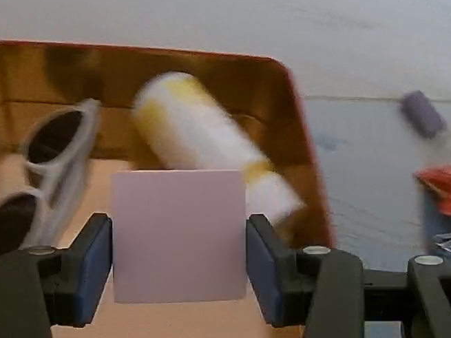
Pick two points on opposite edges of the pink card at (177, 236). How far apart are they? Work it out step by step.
Physical size ≈ 3.9 cm
Edges: (176, 171), (179, 301)
Apparent size = sqrt((179 - 176)^2 + (301 - 171)^2) = 130 px
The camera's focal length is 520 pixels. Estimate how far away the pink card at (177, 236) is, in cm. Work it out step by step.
Depth = focal length * physical size / apparent size = 520 * 3.9 / 130 = 15.6 cm
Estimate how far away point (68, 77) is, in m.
0.301
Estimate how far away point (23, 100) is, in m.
0.309
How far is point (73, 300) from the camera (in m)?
0.095
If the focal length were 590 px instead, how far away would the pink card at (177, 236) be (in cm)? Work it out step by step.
Depth = focal length * physical size / apparent size = 590 * 3.9 / 130 = 17.7 cm
